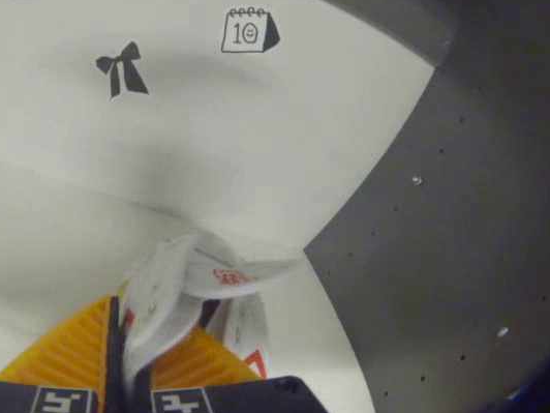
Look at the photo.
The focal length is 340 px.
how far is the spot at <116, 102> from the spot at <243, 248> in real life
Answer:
Roughly 0.190 m in a straight line.
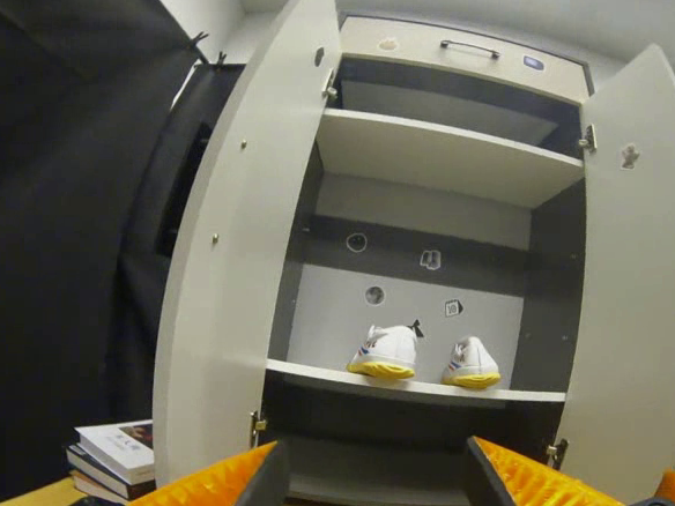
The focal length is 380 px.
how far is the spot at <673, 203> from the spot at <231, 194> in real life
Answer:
Roughly 0.470 m in a straight line.
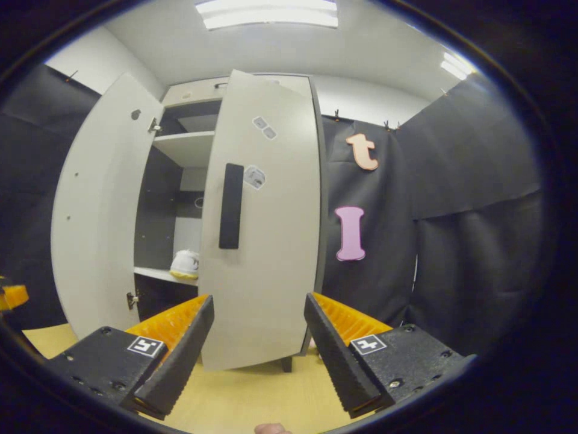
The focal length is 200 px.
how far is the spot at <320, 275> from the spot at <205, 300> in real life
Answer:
Roughly 0.330 m in a straight line.
